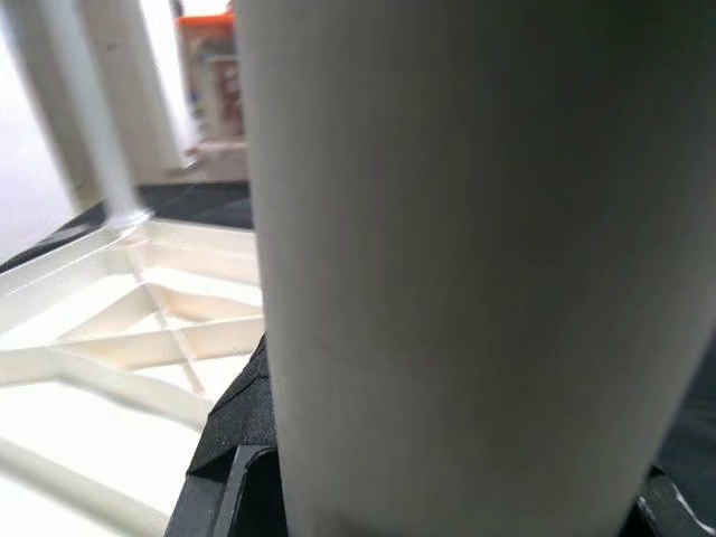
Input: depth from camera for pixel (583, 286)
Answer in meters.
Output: Estimated at 0.063 meters.
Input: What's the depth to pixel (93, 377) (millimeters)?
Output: The depth is 235 millimeters.
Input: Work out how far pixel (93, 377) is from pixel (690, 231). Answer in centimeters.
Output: Somewhere around 26.2 centimeters.
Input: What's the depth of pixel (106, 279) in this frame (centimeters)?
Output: Estimated at 35.5 centimeters.
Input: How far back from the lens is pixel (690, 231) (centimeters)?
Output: 6.3 centimeters from the camera.
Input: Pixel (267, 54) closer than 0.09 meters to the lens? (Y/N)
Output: Y
